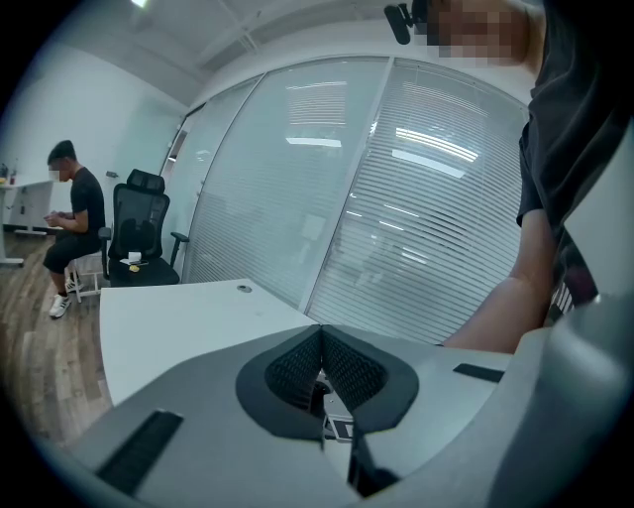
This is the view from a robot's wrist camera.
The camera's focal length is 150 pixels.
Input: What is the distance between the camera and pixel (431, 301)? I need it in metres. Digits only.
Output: 0.449
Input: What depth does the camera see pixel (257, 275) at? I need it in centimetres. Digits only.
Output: 70.1
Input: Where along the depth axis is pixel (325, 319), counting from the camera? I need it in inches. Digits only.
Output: 22.8
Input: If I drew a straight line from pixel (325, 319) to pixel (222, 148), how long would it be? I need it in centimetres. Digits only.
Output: 131.9
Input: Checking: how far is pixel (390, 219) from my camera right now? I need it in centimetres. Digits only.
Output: 51.0
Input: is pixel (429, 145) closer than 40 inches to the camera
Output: yes
